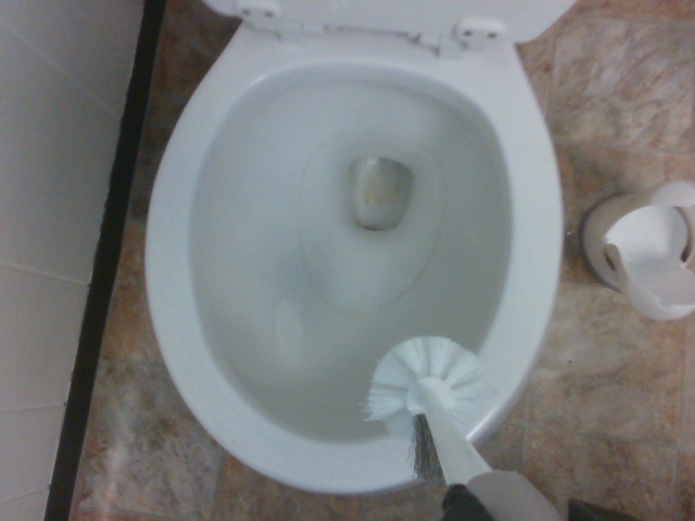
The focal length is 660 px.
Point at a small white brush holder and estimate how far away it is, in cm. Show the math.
Position in the image: (635, 236)
Edges: (637, 194), (637, 309)
Span in pixels = 309 − 194 = 115 px
True span ≈ 13.8 cm
Distance = focal length × true span ÷ span in pixels = 660 × 13.8 ÷ 115 = 79.2 cm
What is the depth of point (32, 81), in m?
0.612
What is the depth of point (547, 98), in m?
0.948
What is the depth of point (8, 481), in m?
0.670
